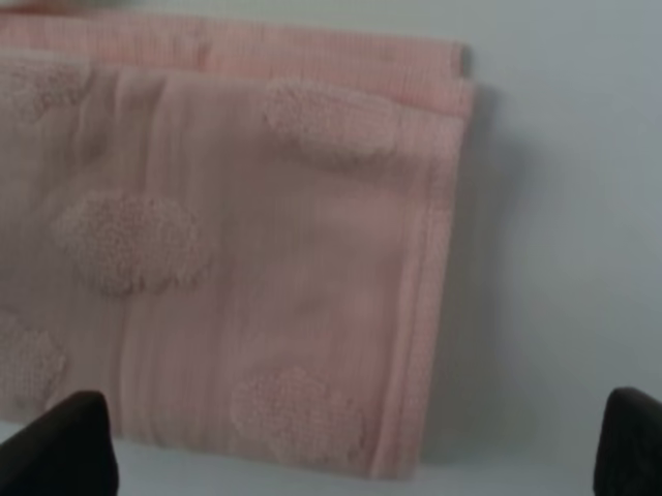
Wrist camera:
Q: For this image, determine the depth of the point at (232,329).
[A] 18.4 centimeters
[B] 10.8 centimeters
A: A
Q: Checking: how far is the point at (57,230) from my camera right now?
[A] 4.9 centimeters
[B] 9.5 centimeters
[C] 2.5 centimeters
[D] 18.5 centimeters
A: D
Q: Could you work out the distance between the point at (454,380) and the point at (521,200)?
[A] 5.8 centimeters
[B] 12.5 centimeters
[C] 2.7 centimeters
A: A
